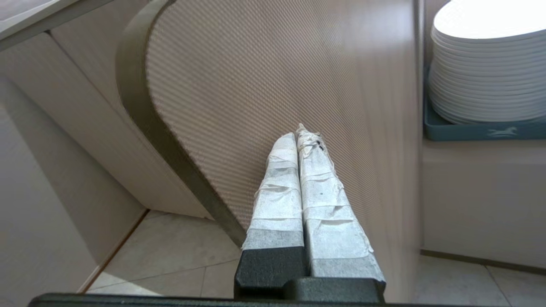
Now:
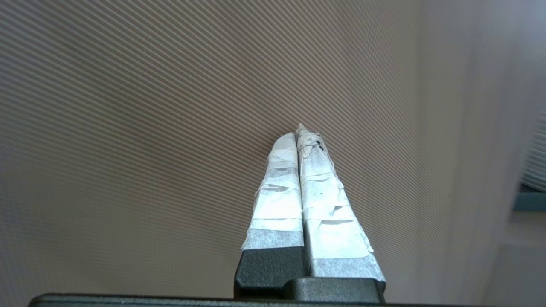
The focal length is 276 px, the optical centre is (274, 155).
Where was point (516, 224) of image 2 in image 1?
[439, 151]
